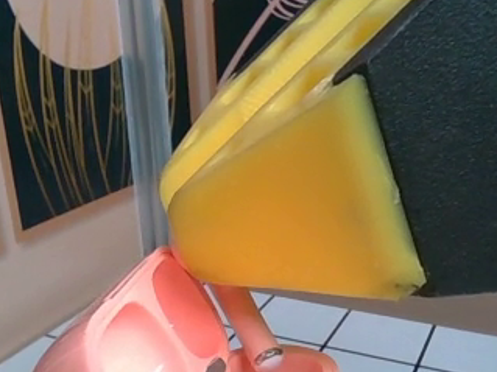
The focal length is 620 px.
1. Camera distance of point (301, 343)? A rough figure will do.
I'd estimate 26 inches.
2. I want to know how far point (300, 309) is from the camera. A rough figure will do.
Maybe 29 inches.
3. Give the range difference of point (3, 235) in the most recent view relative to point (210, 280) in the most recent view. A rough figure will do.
Point (3, 235) in the most recent view sits 22 inches further back.
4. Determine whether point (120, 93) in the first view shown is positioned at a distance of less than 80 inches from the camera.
yes
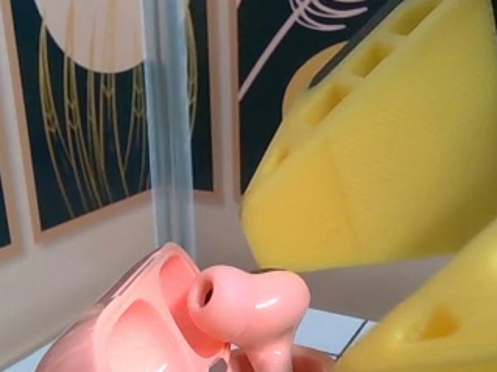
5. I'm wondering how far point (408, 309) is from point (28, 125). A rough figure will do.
26 inches
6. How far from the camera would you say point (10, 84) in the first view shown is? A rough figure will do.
Around 26 inches.
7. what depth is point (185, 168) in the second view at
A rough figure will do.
Looks like 35 inches.
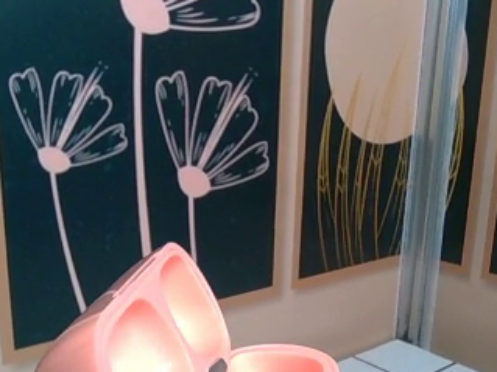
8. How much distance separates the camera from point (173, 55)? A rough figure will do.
It's roughly 24 inches from the lens.
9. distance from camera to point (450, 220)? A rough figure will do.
About 34 inches.
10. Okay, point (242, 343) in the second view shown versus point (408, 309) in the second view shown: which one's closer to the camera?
Point (408, 309) in the second view shown is in front.
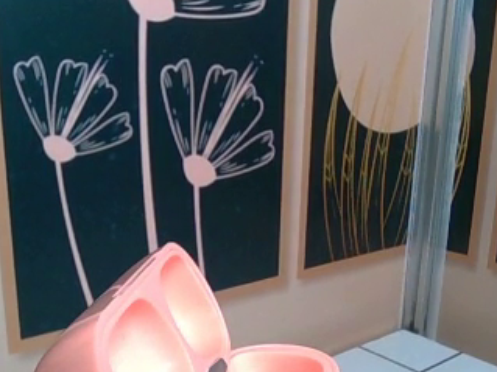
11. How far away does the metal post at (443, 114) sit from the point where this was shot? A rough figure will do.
Roughly 33 inches from the viewpoint.
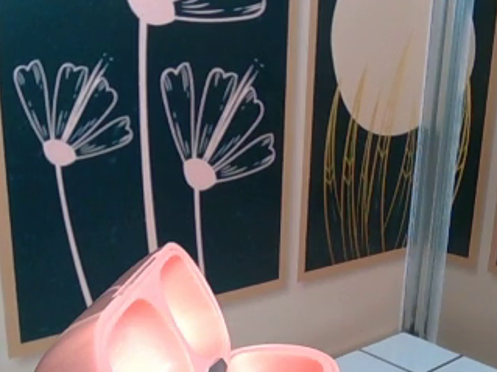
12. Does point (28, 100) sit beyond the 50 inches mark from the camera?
no
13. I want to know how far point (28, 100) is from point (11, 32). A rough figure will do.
They're about 2 inches apart.
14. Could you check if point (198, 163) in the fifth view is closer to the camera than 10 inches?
no
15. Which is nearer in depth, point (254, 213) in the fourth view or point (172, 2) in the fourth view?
That would be point (172, 2) in the fourth view.
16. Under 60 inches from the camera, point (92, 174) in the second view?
yes
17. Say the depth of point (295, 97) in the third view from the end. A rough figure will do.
Approximately 28 inches.
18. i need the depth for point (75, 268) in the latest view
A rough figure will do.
Around 22 inches.
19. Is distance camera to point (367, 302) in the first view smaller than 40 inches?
yes
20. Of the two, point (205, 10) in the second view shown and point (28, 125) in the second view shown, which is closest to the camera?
The nearer one is point (28, 125) in the second view shown.
